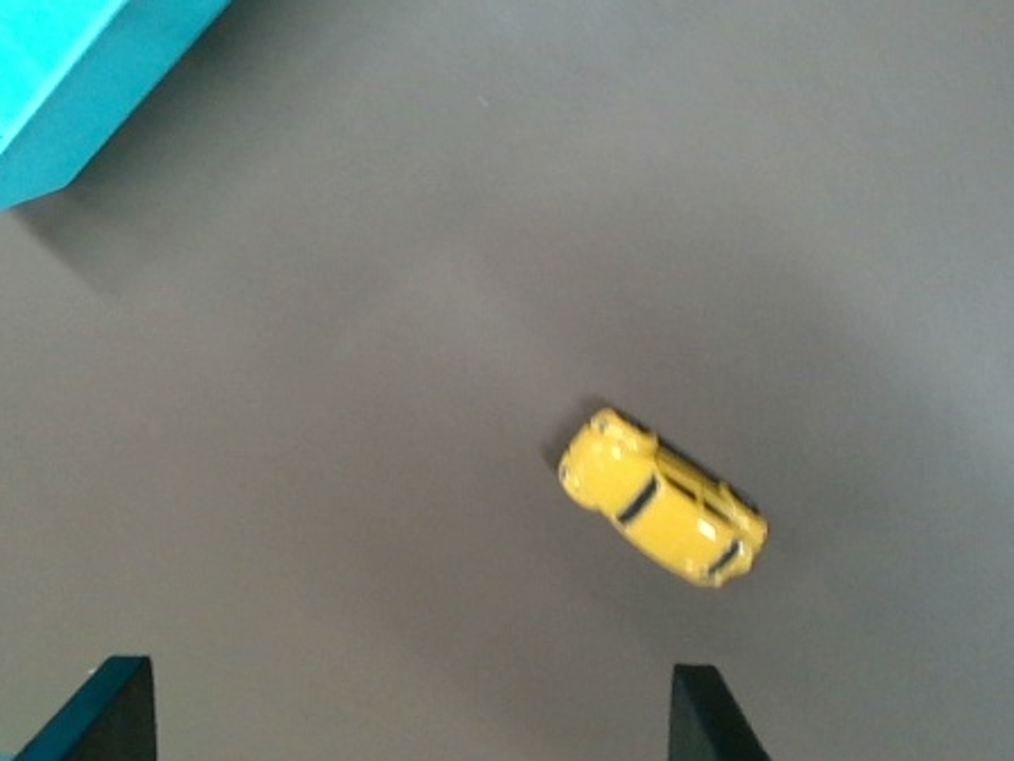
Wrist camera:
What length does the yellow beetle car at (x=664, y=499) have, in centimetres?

Approx. 11 cm

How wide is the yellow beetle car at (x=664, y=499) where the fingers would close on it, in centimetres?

Approx. 5 cm

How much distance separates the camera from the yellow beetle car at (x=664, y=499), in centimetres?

Approx. 42 cm

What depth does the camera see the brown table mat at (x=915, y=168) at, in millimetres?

Approx. 380 mm

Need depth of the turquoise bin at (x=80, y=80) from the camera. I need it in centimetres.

Approx. 34 cm

